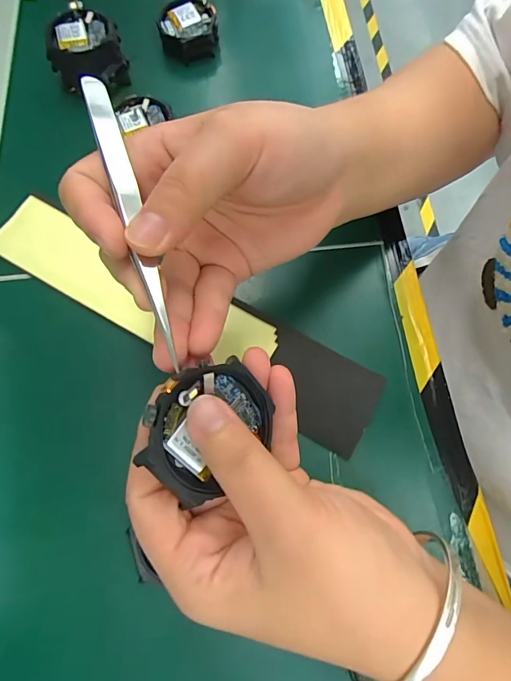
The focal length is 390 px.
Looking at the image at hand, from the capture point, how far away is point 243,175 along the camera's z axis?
0.478 feet

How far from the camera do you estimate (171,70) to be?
353 mm

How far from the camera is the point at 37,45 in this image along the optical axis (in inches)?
14.21

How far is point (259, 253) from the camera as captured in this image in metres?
0.189

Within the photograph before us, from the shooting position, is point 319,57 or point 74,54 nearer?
point 74,54

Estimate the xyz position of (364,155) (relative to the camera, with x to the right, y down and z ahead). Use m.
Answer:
(0.053, -0.090, 0.190)

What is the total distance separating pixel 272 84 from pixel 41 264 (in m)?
0.266

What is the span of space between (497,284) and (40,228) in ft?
1.016

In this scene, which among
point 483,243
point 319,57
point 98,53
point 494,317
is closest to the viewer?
point 494,317

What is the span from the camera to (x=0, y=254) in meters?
0.277

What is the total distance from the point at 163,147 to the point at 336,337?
17.8 cm

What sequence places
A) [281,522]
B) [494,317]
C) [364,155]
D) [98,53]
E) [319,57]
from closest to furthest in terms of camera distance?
[281,522], [364,155], [494,317], [98,53], [319,57]

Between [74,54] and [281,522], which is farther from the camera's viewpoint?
[74,54]

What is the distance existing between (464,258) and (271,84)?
0.240 meters

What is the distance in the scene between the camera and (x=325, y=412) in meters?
0.234

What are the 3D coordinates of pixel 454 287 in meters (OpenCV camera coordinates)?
(0.154, -0.041, 0.303)

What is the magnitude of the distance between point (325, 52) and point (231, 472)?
39.6 centimetres

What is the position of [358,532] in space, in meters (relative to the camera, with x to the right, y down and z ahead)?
(0.033, 0.061, 0.125)

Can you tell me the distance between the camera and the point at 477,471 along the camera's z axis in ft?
0.838

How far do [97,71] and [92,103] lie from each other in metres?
0.195

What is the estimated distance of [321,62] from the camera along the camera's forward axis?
361 mm

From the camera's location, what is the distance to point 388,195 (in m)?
0.227

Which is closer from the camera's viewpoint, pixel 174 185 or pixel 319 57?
pixel 174 185
